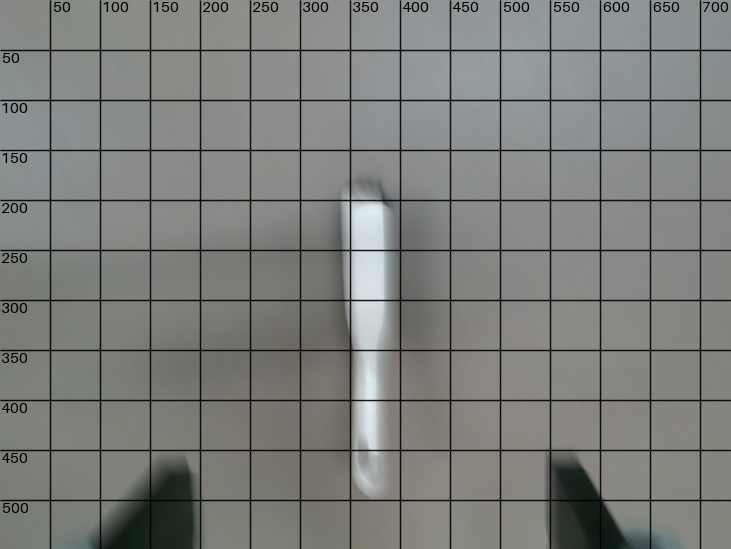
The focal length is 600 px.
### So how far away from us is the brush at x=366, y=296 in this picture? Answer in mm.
559 mm

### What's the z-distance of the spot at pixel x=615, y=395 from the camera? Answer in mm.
617 mm

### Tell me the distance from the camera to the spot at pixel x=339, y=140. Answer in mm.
583 mm

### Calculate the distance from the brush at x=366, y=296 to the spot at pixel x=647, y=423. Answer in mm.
335 mm

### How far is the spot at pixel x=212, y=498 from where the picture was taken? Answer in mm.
683 mm

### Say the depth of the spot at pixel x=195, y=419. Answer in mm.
665 mm

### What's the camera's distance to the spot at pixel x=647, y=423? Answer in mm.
621 mm

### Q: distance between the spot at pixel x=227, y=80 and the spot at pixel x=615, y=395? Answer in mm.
505 mm

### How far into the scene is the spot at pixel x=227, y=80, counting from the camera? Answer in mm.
580 mm

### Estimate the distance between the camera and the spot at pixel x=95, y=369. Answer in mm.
661 mm

